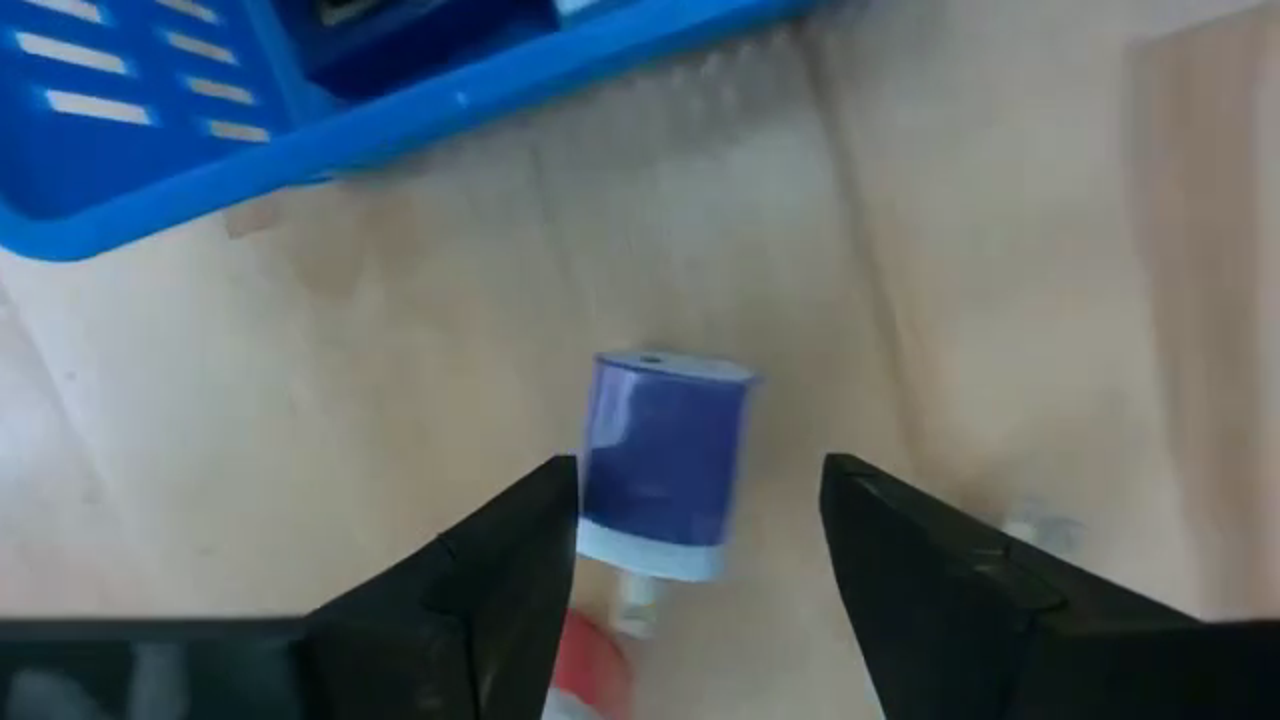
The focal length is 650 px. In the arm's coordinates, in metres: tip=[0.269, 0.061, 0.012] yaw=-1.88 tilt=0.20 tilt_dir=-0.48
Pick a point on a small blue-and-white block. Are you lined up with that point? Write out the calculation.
Small blue-and-white block: pixel (665, 465)
Going straight down, the gripper lands at: (705, 478)
Offset right in the image ≈ -0.007 m
Offset up in the image ≈ 0.002 m
Image right, in the arm's axes = (cos(yaw), sin(yaw)) = (cos(-1.88), sin(-1.88)) = (-0.304, -0.953)
Image up, in the arm's axes = (-sin(yaw), cos(yaw)) = (0.953, -0.304)
Move = offset right × image right + offset up × image up = -0.007 × (-0.304, -0.953) + 0.002 × (0.953, -0.304) = (0.004, 0.006) m
New position = tip + move = (0.269, 0.061) + (0.004, 0.006) = (0.273, 0.067) m
Length of the move = √(0.004² + 0.006²) = 0.007 m
Lined up (within 0.02 m)? 0.007 < 0.02, so yes
